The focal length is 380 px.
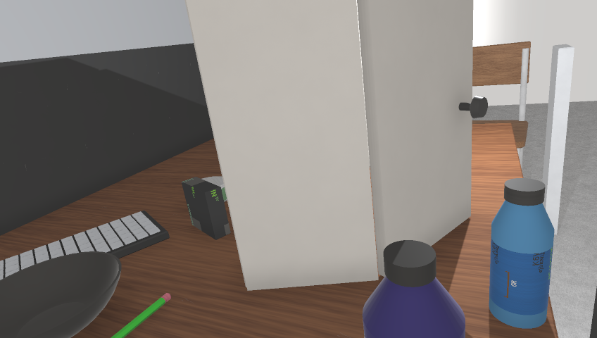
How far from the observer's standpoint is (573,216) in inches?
74.04

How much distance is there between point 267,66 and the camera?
36.6cm

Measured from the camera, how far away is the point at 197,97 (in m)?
1.207

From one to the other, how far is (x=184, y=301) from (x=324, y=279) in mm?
169

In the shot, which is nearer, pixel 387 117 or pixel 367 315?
pixel 367 315

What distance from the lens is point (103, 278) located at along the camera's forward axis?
0.483m

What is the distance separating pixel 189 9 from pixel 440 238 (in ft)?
1.317

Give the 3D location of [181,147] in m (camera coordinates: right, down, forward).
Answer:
(-0.354, -0.065, 1.150)

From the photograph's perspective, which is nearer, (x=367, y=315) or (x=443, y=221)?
(x=367, y=315)

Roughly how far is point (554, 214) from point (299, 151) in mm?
1776

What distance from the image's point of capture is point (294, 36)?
35.6cm

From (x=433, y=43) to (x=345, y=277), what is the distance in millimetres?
281

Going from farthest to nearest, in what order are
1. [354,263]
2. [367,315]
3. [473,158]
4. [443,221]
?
[473,158] > [443,221] > [354,263] > [367,315]

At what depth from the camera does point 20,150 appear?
750 mm

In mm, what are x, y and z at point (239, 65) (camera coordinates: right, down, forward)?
(-57, -100, 367)

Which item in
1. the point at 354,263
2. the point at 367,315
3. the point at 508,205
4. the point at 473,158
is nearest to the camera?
the point at 367,315

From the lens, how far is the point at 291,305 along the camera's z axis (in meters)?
0.417

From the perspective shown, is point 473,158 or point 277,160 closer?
point 277,160

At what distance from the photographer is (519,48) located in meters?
1.856

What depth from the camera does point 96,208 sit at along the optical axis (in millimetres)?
793

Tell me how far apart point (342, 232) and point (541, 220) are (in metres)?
0.188

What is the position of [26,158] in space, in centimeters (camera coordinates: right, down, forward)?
(-54.6, -2.0, 76.0)

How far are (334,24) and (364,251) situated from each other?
0.243 meters
